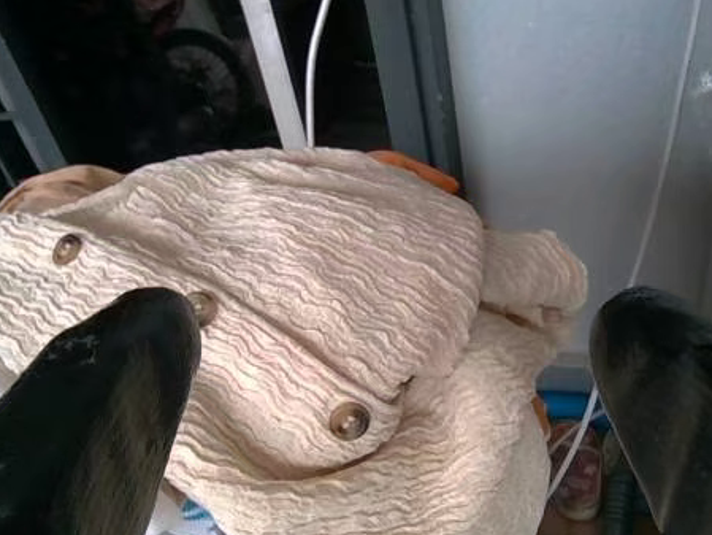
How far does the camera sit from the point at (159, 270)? Close to 210 millimeters.
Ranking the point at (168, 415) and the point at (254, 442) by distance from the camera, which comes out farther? The point at (254, 442), I'd say.
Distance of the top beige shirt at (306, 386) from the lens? About 194 millimeters.
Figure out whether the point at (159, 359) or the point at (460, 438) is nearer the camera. The closer one is the point at (159, 359).
